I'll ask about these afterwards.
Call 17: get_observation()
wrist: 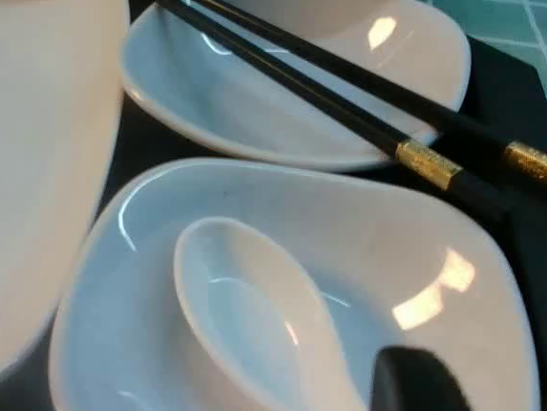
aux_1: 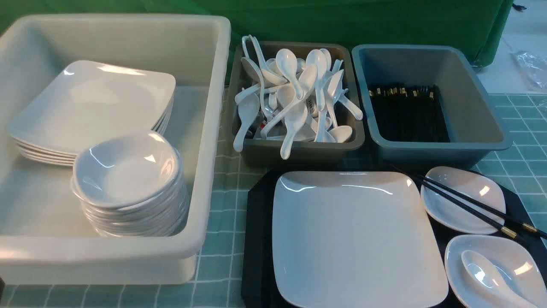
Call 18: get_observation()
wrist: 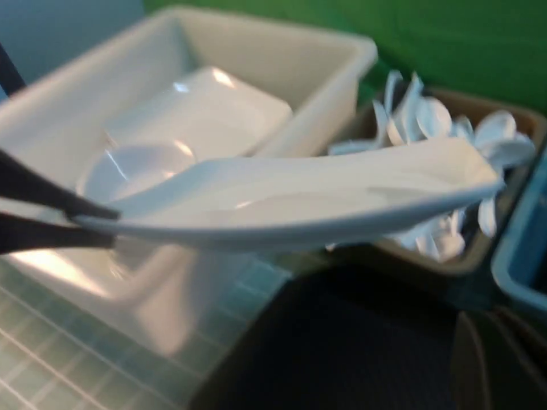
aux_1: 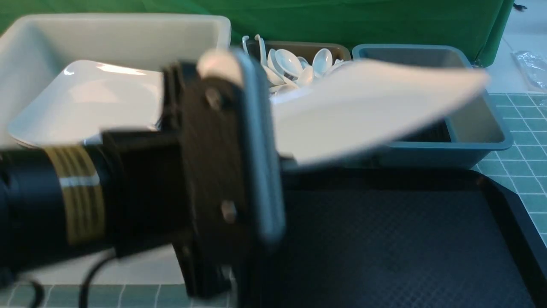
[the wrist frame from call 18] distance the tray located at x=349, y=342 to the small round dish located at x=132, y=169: 32 cm
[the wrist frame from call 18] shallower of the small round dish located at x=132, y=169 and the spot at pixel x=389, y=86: the small round dish located at x=132, y=169
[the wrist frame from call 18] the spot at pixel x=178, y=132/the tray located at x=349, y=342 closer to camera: the tray located at x=349, y=342
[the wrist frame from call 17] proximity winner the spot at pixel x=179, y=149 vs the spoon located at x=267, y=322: the spoon located at x=267, y=322
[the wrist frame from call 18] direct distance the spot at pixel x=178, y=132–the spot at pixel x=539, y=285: 54 cm
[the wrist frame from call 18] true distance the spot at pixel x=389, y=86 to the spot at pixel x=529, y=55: 18 cm
